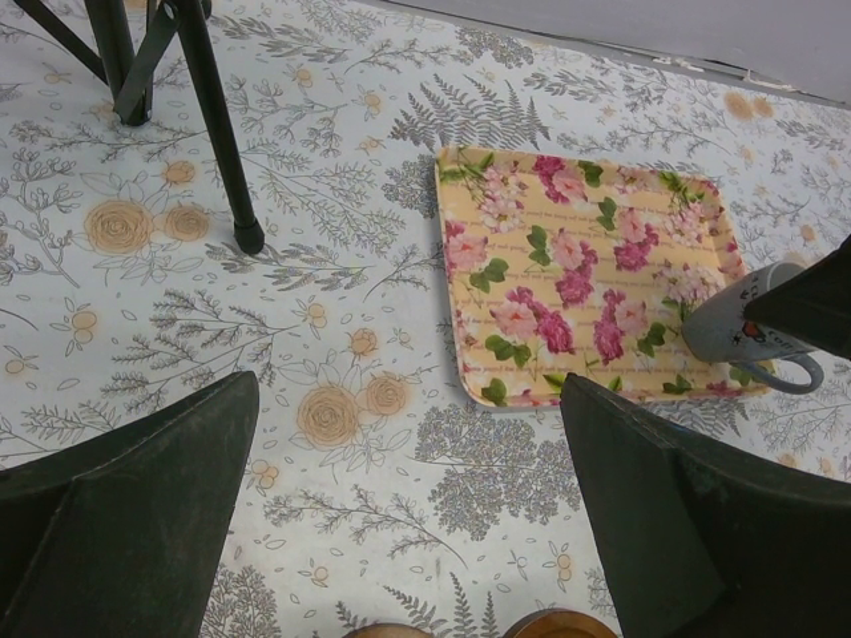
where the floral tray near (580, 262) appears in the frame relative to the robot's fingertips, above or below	above
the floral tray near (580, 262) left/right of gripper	right
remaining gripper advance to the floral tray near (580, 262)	236 mm
